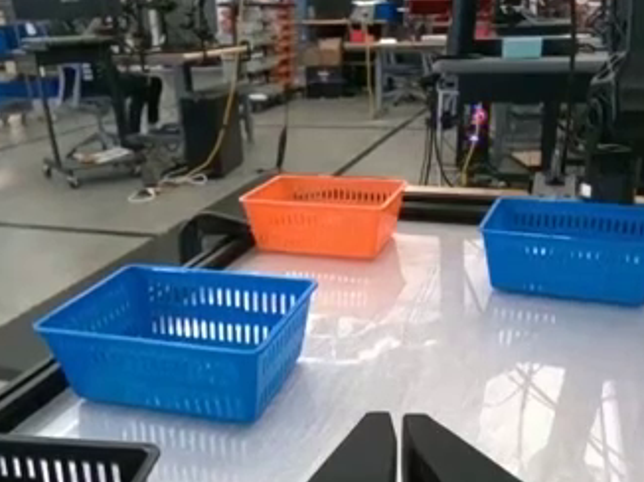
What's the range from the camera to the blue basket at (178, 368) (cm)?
45.8 cm.
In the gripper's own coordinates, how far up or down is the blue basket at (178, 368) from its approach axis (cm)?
Down: 12.7 cm.
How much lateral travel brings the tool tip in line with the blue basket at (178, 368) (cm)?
Left: 12.7 cm.
